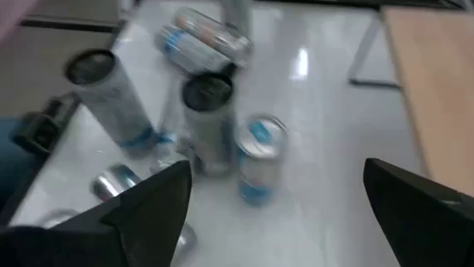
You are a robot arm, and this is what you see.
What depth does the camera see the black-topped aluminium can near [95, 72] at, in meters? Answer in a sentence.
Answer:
The depth of the black-topped aluminium can near [95, 72] is 0.277m.
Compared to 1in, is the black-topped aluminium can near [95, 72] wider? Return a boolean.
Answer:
True
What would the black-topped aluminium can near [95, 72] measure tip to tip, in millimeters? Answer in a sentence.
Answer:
The object referred to as the black-topped aluminium can near [95, 72] is roughly 151mm long.
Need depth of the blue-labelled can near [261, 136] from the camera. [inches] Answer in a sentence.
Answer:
The range from the camera to the blue-labelled can near [261, 136] is 10.4in.
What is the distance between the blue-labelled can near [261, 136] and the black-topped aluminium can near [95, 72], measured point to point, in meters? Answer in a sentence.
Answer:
The real-world distance between the blue-labelled can near [261, 136] and the black-topped aluminium can near [95, 72] is approximately 0.184m.
